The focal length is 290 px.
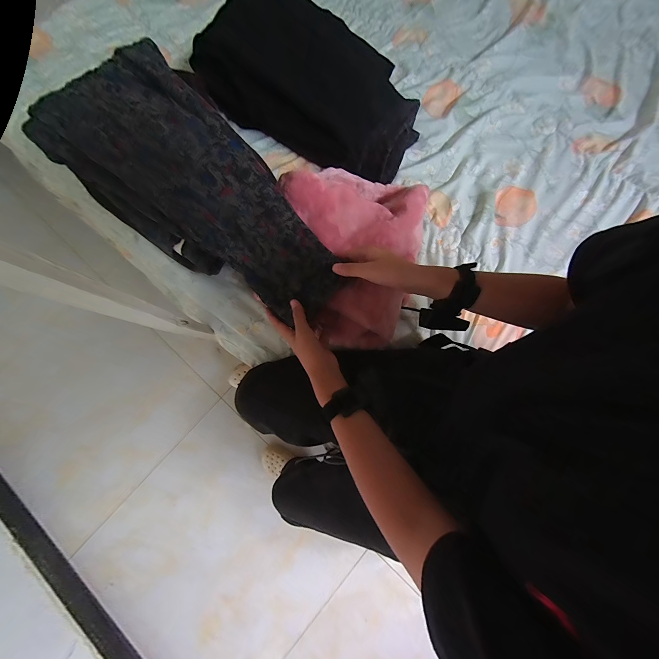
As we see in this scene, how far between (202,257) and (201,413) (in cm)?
83.1

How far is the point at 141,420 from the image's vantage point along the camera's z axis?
1.16 m

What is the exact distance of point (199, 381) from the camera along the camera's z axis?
46.62 inches

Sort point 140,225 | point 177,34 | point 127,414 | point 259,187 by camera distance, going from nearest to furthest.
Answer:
point 259,187 < point 140,225 < point 177,34 < point 127,414

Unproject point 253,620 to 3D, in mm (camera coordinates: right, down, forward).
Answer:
(-267, 1020, 1006)

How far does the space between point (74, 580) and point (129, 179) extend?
1364 mm

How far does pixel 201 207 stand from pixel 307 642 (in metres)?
1.39

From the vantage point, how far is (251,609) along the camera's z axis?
1.01 metres

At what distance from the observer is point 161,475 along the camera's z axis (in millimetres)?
1087

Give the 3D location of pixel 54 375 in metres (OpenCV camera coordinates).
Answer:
(-1.095, 0.185, 1.144)

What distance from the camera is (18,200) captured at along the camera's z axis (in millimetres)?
1290

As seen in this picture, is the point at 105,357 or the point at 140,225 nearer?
the point at 140,225

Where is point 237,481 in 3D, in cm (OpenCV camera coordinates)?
(-35.7, 58.7, 111.0)

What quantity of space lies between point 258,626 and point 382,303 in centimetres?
125.2

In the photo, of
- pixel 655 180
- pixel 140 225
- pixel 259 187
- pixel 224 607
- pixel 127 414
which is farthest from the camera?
pixel 127 414

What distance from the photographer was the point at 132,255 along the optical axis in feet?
2.14

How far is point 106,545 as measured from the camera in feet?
3.43

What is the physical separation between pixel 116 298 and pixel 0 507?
2.802 feet

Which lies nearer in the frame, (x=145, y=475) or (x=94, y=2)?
(x=94, y=2)

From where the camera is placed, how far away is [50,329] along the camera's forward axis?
1.14 m

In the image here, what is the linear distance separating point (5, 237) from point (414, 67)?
5.764 ft

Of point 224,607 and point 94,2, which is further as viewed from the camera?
point 224,607

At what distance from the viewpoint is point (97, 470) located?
1130 millimetres
